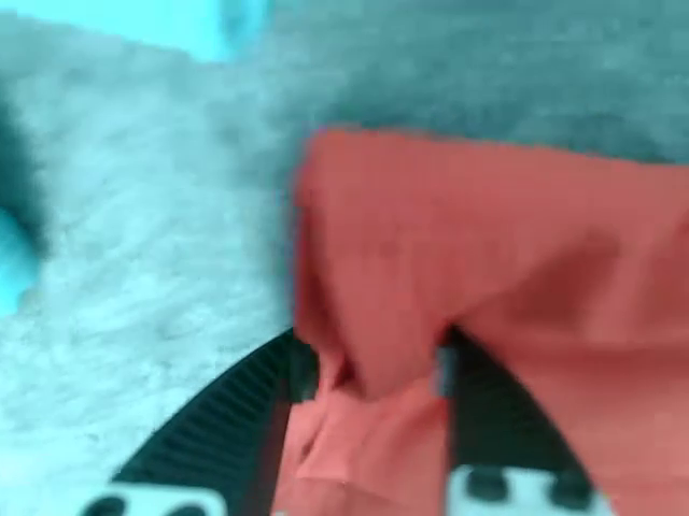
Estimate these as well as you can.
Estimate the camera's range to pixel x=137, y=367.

130 mm.

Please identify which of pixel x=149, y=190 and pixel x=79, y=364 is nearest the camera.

Pixel x=149, y=190.

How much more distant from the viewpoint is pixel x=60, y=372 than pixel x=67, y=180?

36 mm.

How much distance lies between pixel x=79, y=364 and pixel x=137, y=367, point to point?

16 mm.

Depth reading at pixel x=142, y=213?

102 mm.

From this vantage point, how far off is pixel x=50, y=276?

113 mm.

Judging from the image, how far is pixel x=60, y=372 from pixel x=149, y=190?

68 mm.

